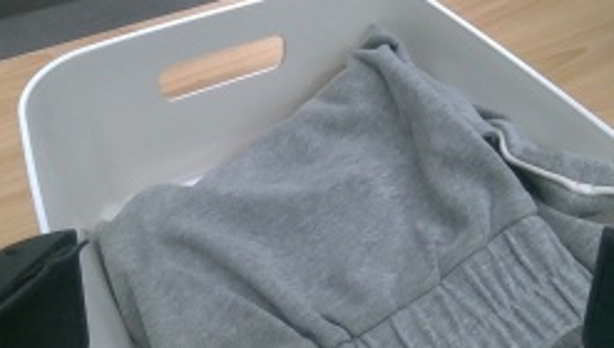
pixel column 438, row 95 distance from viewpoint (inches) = 10
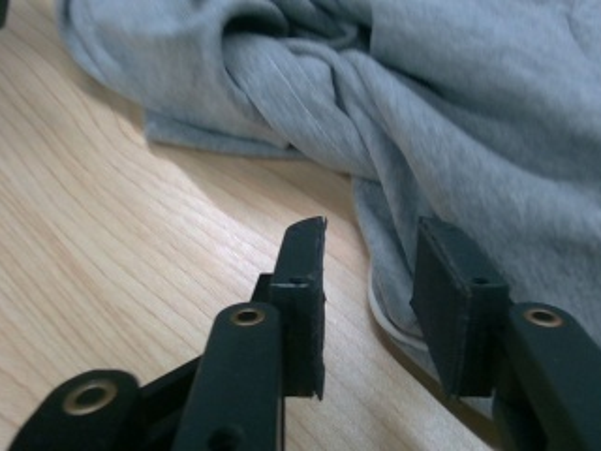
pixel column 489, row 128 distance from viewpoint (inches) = 5
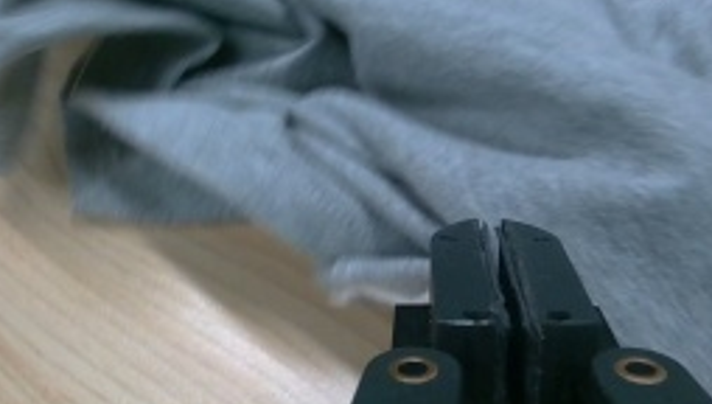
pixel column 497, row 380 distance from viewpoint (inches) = 3
